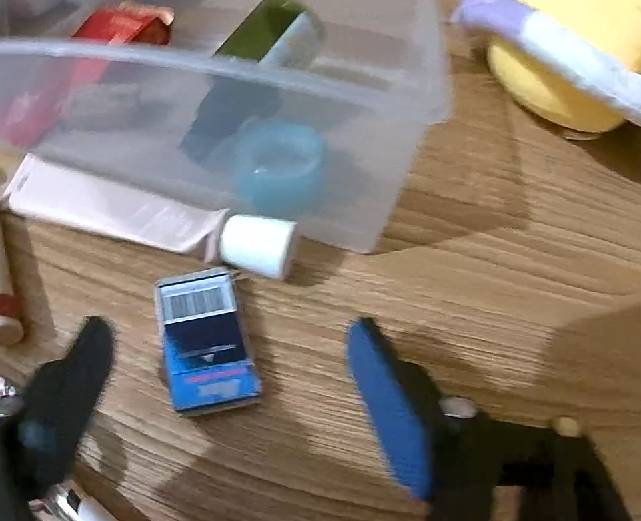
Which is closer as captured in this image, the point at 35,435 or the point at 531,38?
the point at 35,435

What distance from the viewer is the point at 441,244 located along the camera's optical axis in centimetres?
17.4

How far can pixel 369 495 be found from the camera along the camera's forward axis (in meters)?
0.115

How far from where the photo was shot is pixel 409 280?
162 mm

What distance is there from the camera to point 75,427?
0.069 m

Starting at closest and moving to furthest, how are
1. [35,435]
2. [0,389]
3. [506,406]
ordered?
[35,435] < [0,389] < [506,406]

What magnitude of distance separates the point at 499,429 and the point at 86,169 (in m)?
0.187

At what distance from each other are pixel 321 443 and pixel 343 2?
0.234m

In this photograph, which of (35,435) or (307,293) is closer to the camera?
(35,435)

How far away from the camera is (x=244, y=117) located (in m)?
0.119

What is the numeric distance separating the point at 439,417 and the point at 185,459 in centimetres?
7.9

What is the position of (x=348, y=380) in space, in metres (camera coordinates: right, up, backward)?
(0.011, -0.040, -0.135)

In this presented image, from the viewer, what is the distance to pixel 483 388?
13.9cm

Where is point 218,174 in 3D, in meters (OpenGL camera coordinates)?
(-0.037, 0.031, -0.145)

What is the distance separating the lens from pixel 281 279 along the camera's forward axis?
15.4cm

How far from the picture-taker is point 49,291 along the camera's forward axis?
135 mm

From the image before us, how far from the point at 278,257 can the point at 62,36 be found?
0.244m

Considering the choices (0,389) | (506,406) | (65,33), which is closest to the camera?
(0,389)

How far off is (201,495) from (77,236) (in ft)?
0.378

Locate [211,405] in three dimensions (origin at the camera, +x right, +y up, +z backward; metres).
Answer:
(-0.031, -0.045, -0.118)

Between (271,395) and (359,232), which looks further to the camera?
(359,232)

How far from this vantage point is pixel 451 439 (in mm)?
72

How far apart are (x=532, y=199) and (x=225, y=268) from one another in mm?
161
